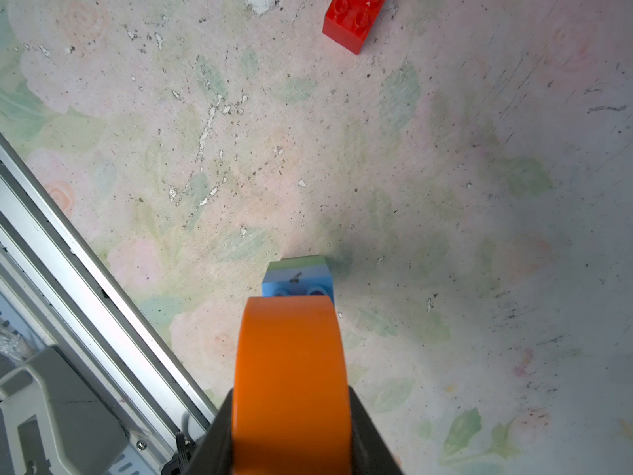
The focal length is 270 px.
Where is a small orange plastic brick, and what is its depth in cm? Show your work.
Pixel: (290, 411)
Edge pixels: (234, 385), (347, 385)
Size in the image = 347 - 234 = 113 px
Real size ≈ 3.1 cm
Depth = focal length * real size / size in the image = 270 * 3.1 / 113 = 7.4 cm
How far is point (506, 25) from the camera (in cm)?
20.5
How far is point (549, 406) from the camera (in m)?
0.253
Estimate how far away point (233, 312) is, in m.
0.243
